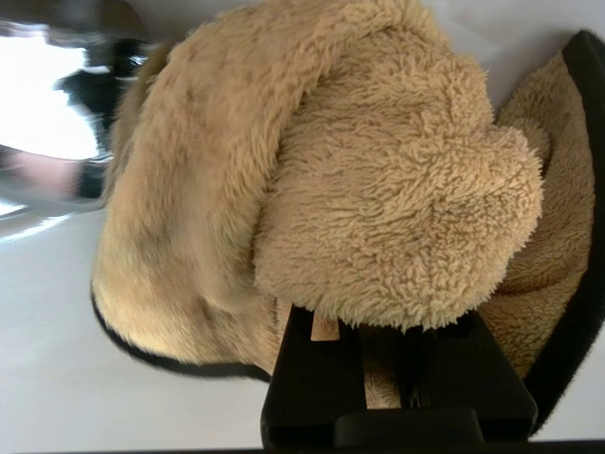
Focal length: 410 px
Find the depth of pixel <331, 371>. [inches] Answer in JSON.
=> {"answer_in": 3.0}
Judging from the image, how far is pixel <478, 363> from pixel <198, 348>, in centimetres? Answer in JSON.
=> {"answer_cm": 7.5}
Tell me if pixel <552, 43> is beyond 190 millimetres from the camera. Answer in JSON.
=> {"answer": false}
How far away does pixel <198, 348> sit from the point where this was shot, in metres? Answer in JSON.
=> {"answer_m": 0.115}
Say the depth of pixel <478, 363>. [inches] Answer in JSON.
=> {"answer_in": 2.9}
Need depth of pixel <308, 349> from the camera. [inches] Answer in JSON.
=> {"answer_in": 3.2}
